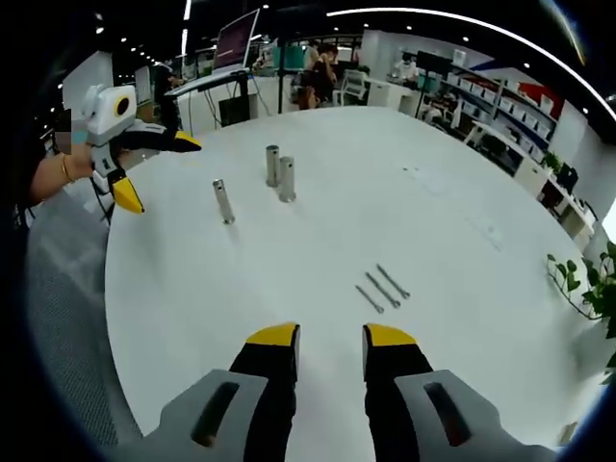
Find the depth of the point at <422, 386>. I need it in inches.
It's about 1.9 inches away.
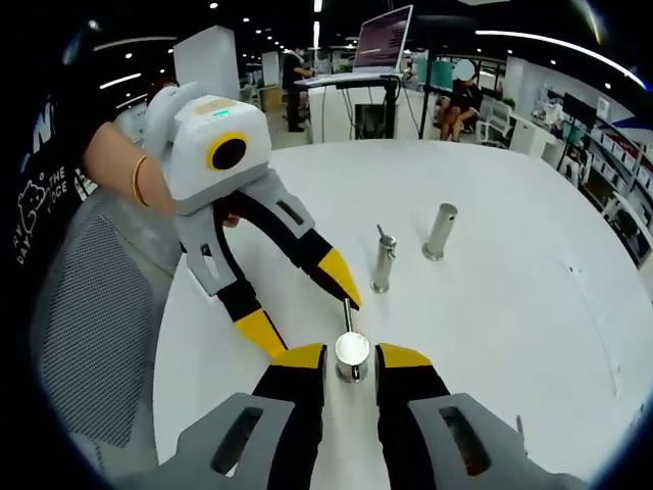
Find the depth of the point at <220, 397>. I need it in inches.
It's about 5.2 inches away.
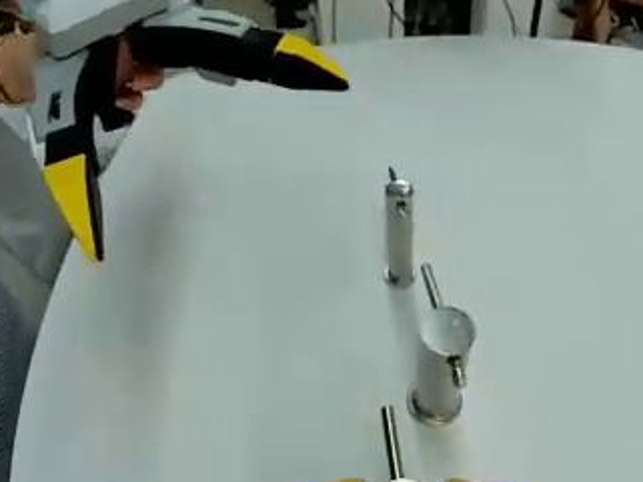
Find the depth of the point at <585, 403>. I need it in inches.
It's about 6.6 inches away.
